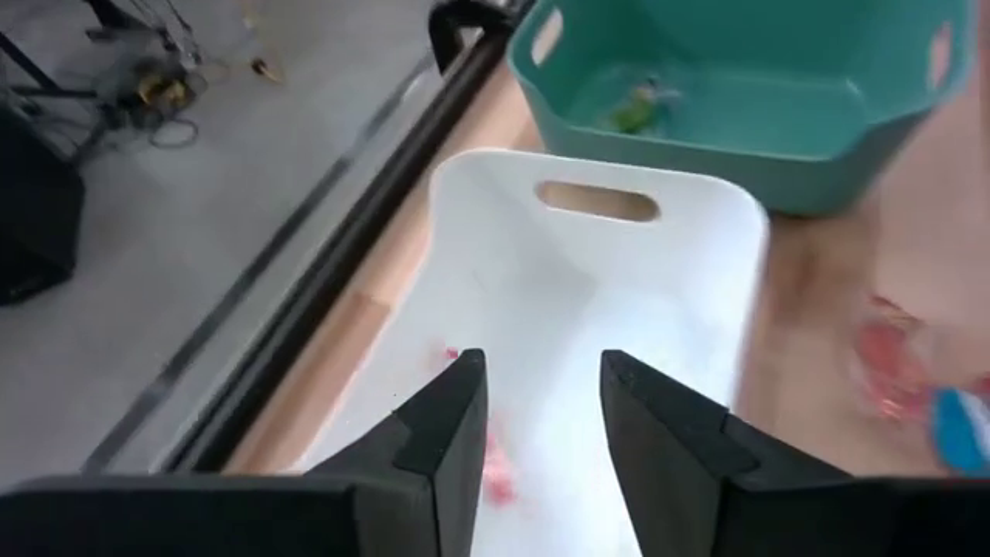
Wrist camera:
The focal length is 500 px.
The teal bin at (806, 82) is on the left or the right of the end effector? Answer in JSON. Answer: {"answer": "right"}
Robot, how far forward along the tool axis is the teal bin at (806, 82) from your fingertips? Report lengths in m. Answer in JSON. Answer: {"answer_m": 0.243}
